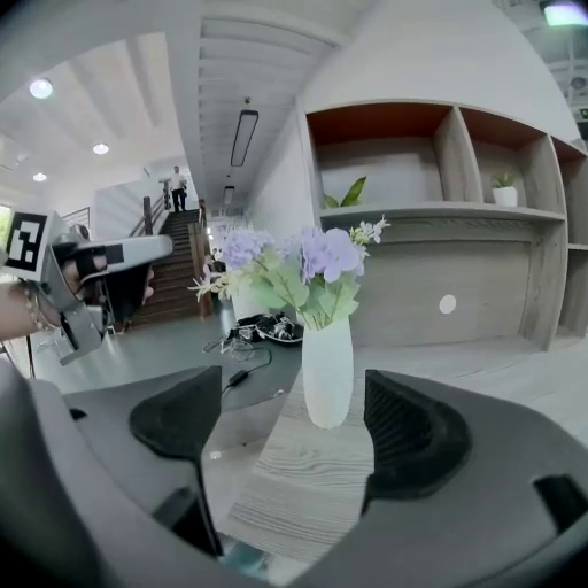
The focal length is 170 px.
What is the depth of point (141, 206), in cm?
295.5
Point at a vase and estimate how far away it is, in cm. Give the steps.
Position in the image: (330, 374)
Edge pixels: (302, 372), (353, 372)
Span in the image = 353 - 302 = 51 px
Physical span: about 6.8 cm
Distance = focal length * physical span / span in the image = 170 * 6.8 / 51 = 22.7 cm
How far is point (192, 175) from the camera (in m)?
2.48
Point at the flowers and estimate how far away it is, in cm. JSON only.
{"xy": [310, 267], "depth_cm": 16.8}
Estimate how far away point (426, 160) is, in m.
0.30
